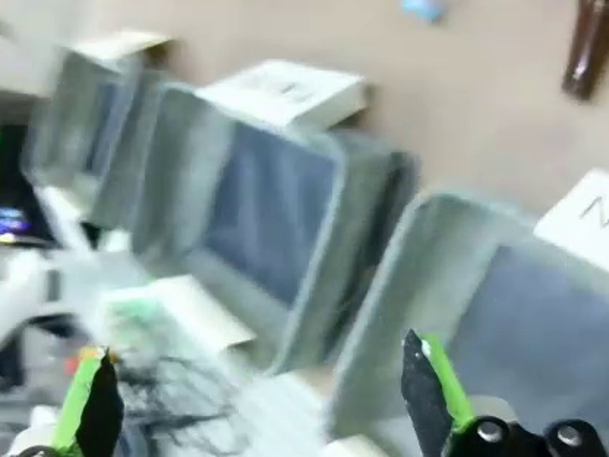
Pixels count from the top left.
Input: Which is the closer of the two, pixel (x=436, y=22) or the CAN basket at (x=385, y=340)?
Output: the CAN basket at (x=385, y=340)
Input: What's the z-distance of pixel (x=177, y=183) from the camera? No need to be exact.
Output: 67 cm
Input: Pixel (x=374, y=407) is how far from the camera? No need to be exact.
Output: 42 cm
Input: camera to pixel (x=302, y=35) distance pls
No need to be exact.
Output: 61 cm
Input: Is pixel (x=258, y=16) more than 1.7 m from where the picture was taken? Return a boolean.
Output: false
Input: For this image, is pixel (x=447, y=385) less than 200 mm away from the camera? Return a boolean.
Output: true
